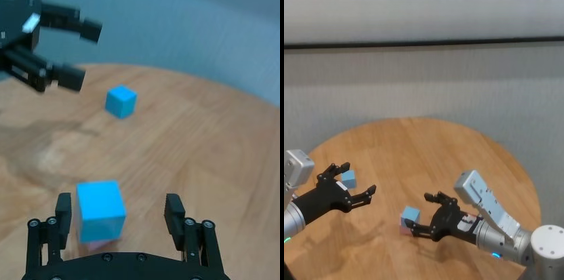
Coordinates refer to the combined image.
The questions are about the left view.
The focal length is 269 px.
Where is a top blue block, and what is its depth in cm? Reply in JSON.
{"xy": [100, 209], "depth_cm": 17.9}
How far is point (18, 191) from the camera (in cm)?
25.4
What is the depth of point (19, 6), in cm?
22.7
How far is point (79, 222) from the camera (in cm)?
19.9
